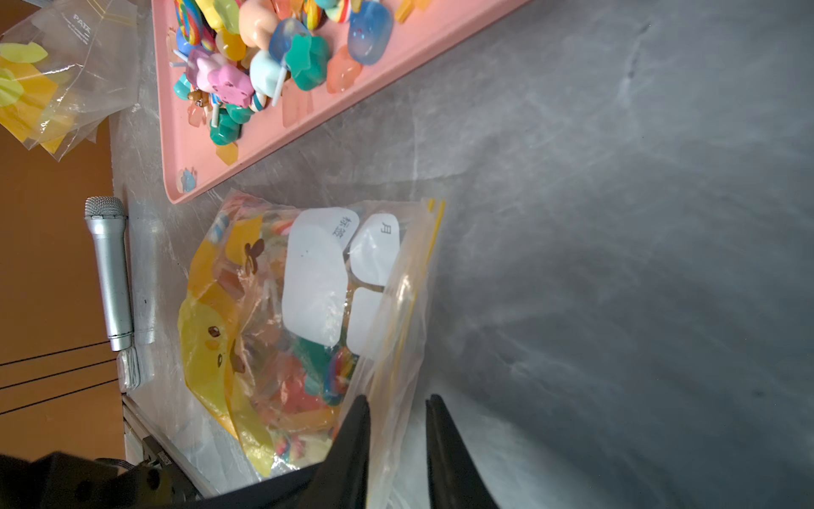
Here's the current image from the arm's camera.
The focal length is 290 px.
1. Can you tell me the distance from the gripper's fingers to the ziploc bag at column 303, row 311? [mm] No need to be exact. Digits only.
61
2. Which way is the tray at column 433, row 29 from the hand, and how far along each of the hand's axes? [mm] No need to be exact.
right 13; up 109; forward 72
